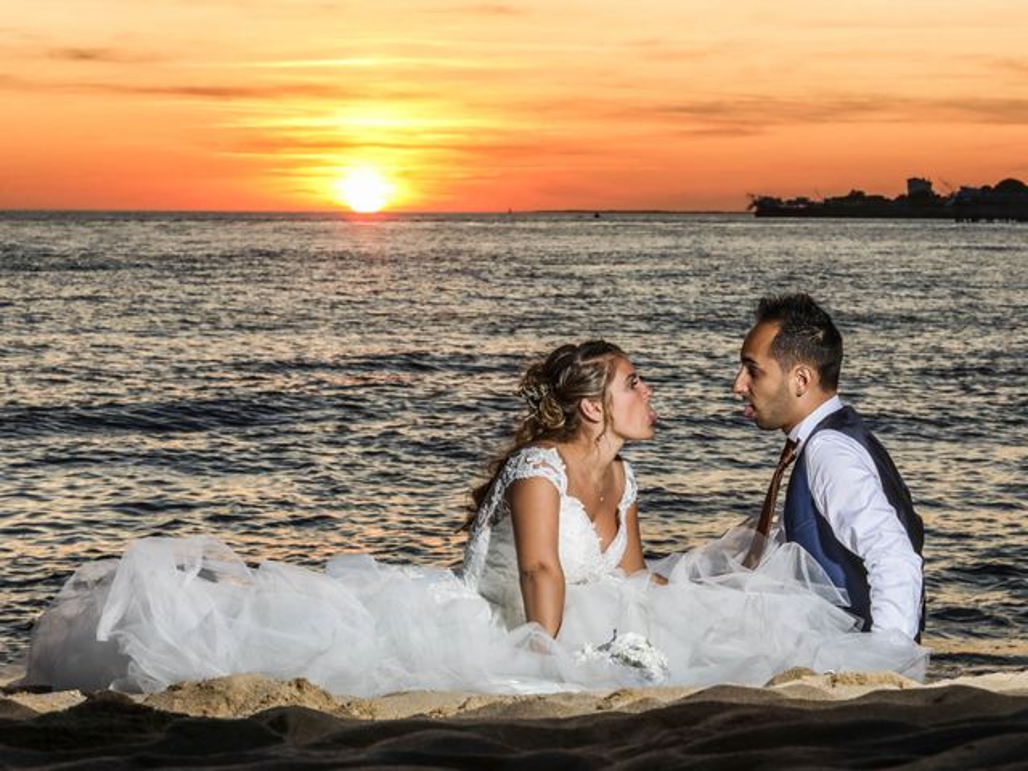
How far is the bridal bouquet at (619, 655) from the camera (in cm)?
583.2
